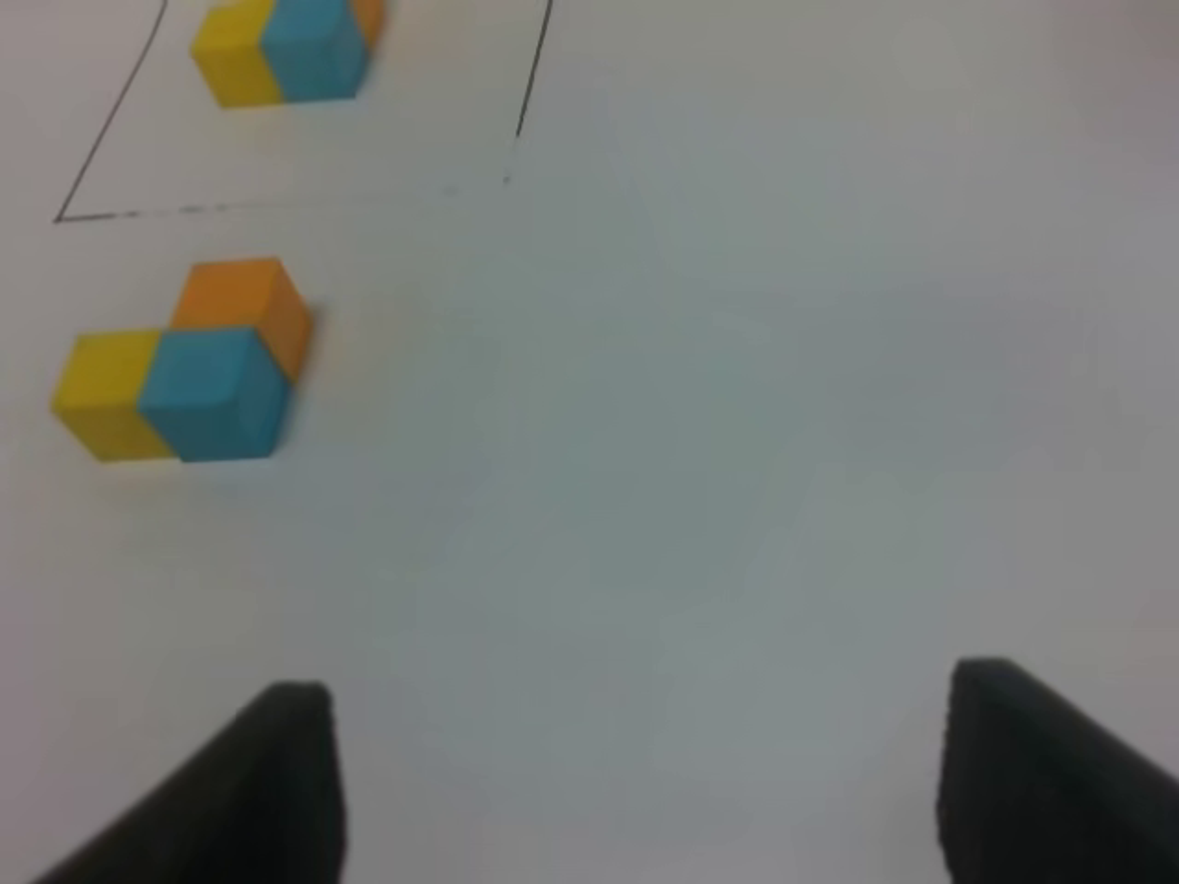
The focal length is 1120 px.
### i wonder if the sky-blue cube at [214, 395] is wider than 10 cm
Nope.

### What's the distance from my viewpoint to the yellow block at [107, 367]? Reply in plain English.
Looks like 45.6 cm.

